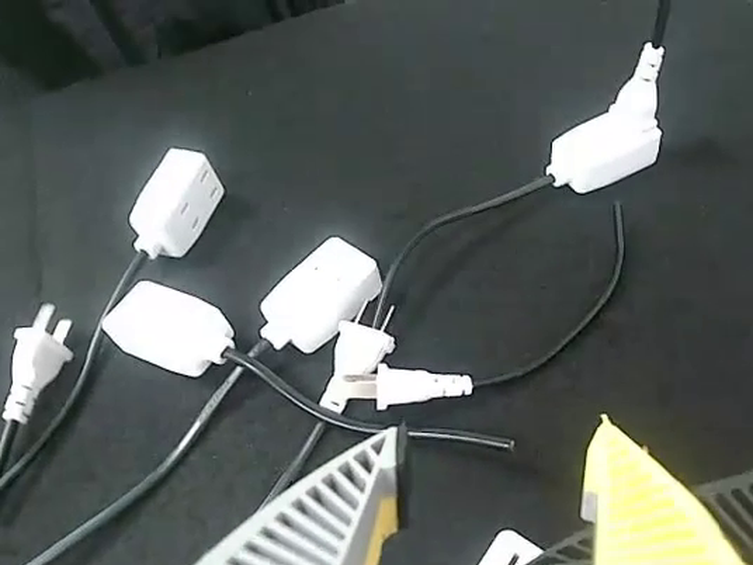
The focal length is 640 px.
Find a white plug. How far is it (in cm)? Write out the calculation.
Pixel: (183, 193)
Opposite edges: (146, 253), (205, 156)
Size in the image = sqrt((205 - 146)**2 + (253 - 156)**2) = 114 px
Physical size ~ 5.6 cm
Depth = focal length * physical size / size in the image = 640 * 5.6 / 114 = 31.4 cm
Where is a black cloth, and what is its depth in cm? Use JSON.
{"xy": [360, 120], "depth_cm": 35.8}
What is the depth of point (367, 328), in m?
0.270
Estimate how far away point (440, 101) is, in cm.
36.2
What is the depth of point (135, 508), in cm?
24.7
